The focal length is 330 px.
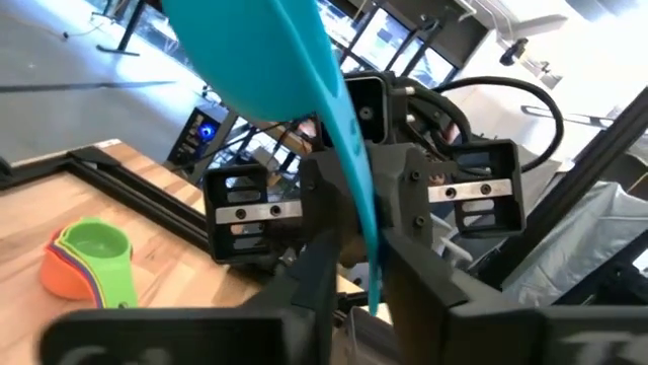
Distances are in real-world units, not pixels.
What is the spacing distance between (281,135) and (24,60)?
2.39 metres

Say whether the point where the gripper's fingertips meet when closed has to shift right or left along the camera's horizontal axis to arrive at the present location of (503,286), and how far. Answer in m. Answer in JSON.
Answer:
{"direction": "right", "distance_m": 0.333}

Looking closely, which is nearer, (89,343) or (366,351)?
(89,343)

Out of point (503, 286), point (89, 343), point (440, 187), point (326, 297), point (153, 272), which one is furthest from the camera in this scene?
point (503, 286)

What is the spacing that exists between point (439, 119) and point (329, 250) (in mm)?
202

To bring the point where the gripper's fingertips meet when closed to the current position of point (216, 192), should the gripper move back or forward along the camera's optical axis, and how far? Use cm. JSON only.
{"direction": "forward", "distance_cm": 10.5}

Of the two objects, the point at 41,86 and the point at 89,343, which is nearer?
the point at 89,343

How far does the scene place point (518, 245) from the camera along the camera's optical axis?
23.59 inches

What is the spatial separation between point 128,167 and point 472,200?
26.03 inches

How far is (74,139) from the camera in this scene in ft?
6.72

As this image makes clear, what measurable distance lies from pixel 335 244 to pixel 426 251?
0.02m

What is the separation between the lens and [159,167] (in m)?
0.73

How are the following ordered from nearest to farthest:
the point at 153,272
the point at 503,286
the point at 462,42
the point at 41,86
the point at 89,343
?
1. the point at 89,343
2. the point at 153,272
3. the point at 503,286
4. the point at 41,86
5. the point at 462,42

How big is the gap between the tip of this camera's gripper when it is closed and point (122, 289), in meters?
0.35

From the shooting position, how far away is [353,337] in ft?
1.65

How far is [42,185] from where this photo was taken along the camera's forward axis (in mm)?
492

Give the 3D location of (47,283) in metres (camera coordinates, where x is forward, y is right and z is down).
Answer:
(0.369, -0.319, 0.110)

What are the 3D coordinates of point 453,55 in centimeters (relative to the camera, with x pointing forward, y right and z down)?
(344.2, 133.2, -138.6)

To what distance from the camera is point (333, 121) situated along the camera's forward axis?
92 millimetres

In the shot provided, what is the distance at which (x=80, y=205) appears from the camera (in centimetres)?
50.6

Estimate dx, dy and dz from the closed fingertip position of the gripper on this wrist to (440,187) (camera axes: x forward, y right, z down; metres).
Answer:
(0.107, 0.065, -0.019)

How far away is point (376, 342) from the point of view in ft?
1.71

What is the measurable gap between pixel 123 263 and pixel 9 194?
224 millimetres

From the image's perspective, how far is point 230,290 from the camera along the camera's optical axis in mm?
536

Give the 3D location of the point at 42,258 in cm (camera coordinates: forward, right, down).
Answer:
(40.1, -35.3, 8.8)

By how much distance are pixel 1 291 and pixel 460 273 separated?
1.560 ft

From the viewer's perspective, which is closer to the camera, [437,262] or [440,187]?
[437,262]
